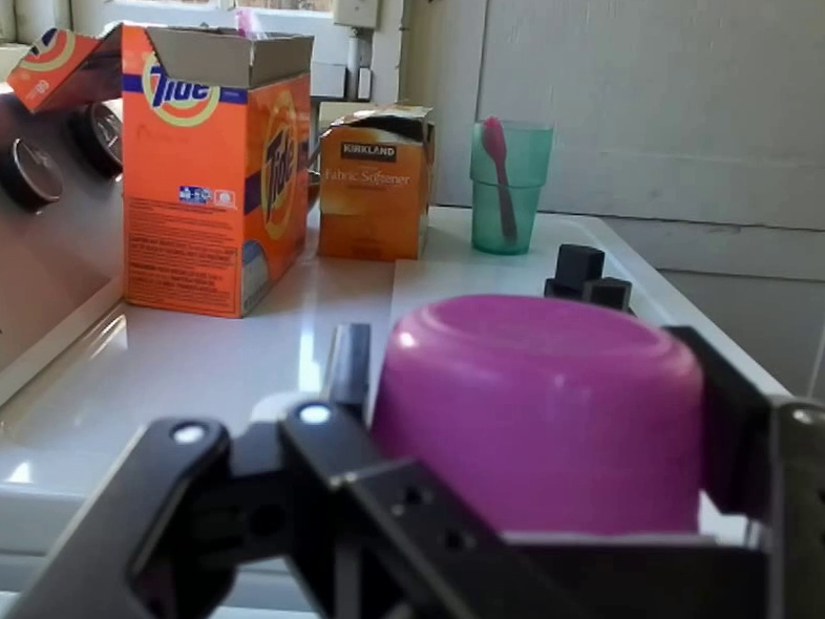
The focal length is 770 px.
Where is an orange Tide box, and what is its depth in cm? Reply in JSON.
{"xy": [194, 214], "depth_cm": 59.6}
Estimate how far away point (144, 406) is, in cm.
46.5
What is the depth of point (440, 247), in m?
0.872
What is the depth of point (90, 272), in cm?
59.4
